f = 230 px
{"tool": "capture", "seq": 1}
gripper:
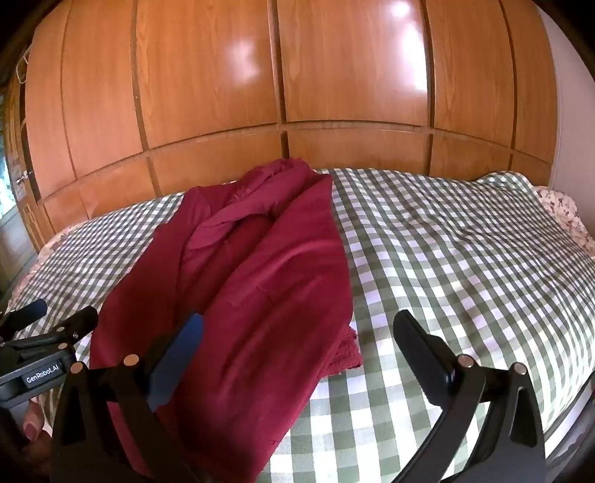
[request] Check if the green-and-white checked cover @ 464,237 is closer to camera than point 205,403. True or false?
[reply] False.
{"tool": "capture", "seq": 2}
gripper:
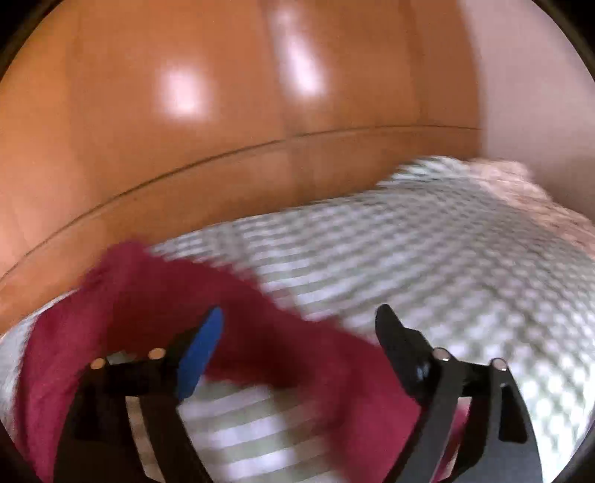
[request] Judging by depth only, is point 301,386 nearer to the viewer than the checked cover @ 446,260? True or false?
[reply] True.
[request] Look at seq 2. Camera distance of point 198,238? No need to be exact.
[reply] Approximately 16 inches.
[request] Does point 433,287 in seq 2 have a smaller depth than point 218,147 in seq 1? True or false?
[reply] True.
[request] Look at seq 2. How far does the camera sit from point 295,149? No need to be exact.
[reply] Approximately 18 inches.
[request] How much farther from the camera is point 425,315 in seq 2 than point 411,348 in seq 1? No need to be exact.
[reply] 4 inches.
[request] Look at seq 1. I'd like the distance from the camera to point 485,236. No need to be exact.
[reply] Approximately 12 inches.
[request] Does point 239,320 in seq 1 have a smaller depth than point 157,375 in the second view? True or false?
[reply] False.
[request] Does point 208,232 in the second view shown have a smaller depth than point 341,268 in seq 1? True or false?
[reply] False.
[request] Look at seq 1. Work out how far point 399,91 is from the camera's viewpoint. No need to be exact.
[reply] Approximately 17 inches.
